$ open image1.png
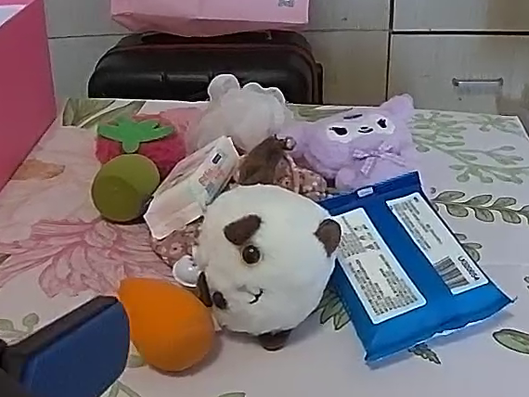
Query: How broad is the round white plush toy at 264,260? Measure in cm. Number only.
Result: 7
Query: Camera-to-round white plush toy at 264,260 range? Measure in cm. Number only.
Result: 31
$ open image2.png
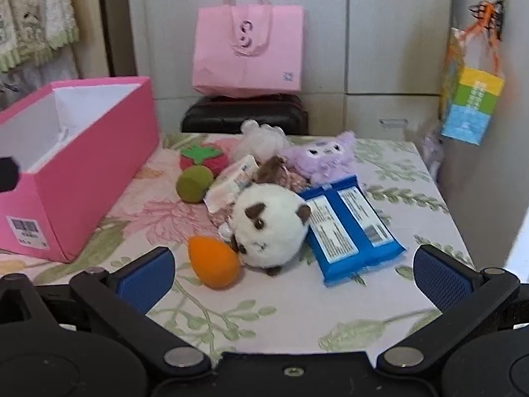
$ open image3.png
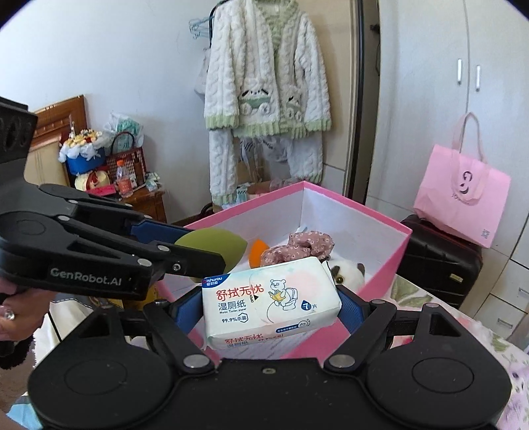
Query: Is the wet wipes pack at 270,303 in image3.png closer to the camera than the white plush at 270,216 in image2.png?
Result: yes
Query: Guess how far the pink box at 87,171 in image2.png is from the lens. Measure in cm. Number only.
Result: 36
